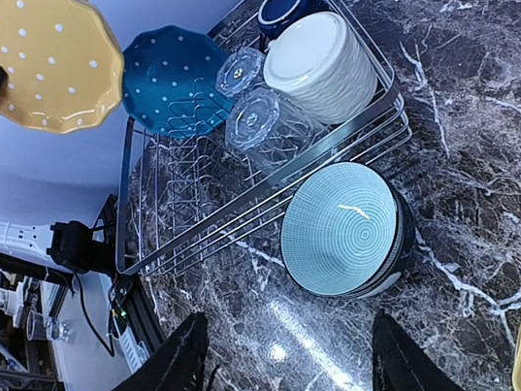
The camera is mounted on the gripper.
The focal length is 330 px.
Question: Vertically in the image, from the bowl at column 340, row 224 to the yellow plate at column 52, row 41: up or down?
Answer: Up.

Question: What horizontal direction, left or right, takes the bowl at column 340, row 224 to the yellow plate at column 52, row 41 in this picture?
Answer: Left.

